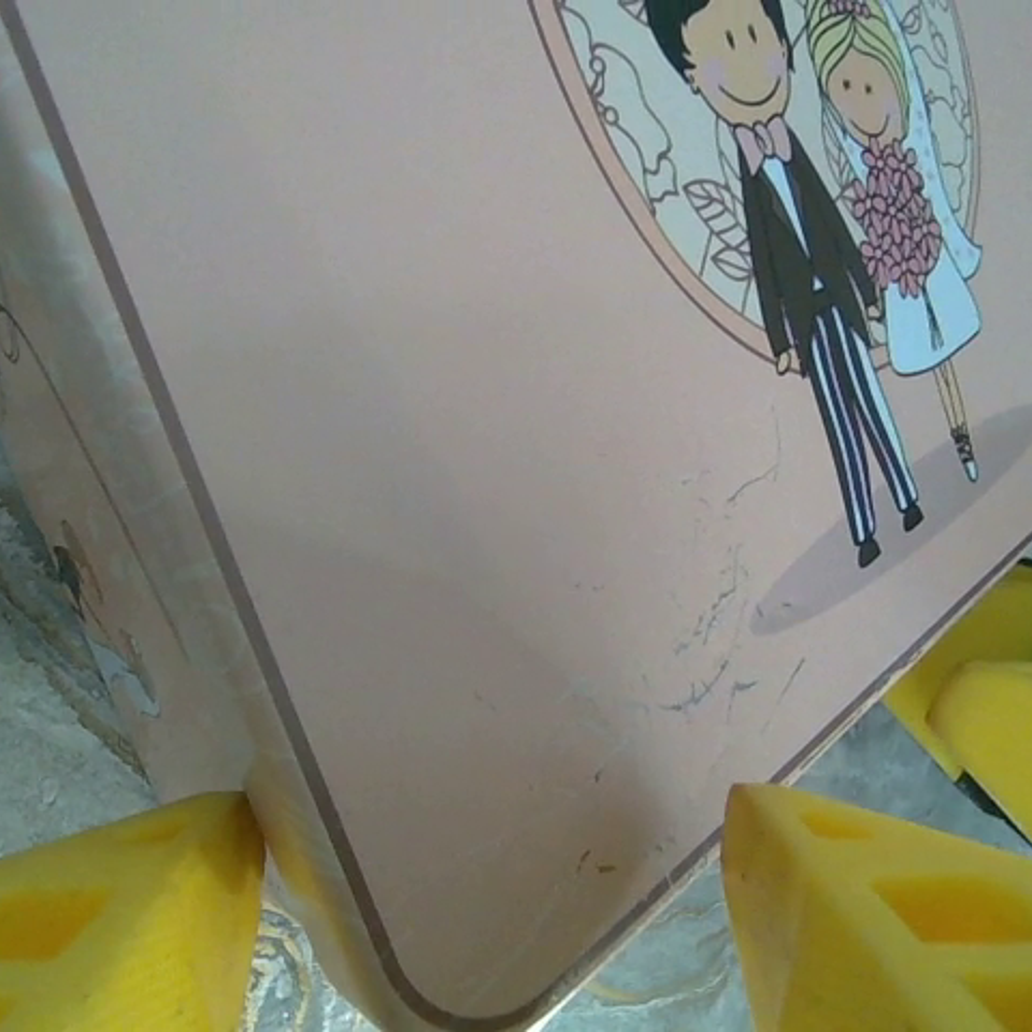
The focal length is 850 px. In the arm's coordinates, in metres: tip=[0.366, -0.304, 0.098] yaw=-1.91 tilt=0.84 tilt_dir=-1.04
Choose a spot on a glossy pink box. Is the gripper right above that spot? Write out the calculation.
Glossy pink box: pixel (424, 431)
Going straight down, the gripper lands at: (488, 834)
Offset right in the image ≈ -0.014 m
Offset up in the image ≈ 0.042 m
Image right, in the arm's axes = (cos(yaw), sin(yaw)) = (cos(-1.91), sin(-1.91)) = (-0.333, -0.943)
Image up, in the arm's axes = (-sin(yaw), cos(yaw)) = (0.943, -0.333)
Move = offset right * image right + offset up * image up = -0.014 * (-0.333, -0.943) + 0.042 * (0.943, -0.333) = (0.044, -0.001) m
Target = tip + move = (0.366, -0.304) + (0.044, -0.001) = (0.410, -0.305) m
Distance to move = sqrt(0.044^2 + (-0.001)^2) = 0.044 m
Lined up (within 0.02 m)? 0.044 >= 0.02, so no
